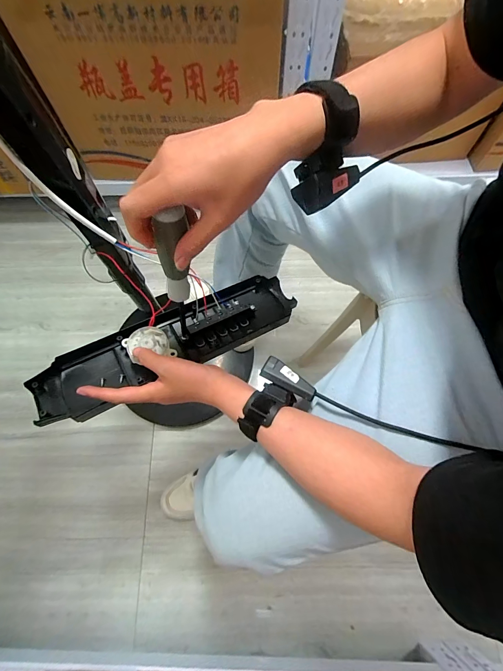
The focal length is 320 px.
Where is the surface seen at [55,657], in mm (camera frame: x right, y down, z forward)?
(-386, 633, 631)

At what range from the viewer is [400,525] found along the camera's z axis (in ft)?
0.86

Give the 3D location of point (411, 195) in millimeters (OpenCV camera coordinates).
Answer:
(228, -199, 456)

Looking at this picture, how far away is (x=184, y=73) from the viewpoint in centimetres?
79.3

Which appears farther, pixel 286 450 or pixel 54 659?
pixel 54 659

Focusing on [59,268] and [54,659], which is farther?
[59,268]

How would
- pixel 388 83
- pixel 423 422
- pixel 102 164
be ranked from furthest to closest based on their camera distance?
1. pixel 102 164
2. pixel 423 422
3. pixel 388 83

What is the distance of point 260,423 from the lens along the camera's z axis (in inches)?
13.69

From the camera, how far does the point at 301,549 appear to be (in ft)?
1.12

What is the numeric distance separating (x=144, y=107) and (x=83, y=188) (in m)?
0.71

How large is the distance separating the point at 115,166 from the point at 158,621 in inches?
50.45

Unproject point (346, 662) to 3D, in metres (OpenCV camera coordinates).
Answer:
(0.187, 0.645, 0.633)

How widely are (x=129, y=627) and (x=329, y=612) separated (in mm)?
456

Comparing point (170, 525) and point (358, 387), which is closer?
point (358, 387)

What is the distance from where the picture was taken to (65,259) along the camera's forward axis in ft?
3.77

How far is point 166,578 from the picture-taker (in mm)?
761

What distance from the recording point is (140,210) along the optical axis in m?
0.25

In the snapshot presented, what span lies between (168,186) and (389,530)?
329mm

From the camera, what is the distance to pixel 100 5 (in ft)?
2.13

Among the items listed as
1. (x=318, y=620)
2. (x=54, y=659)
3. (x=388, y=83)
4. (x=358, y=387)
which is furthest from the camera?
(x=318, y=620)

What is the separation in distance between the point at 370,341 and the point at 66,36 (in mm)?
986

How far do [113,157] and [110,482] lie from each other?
3.197 feet

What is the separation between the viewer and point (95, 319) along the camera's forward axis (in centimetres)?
106.4
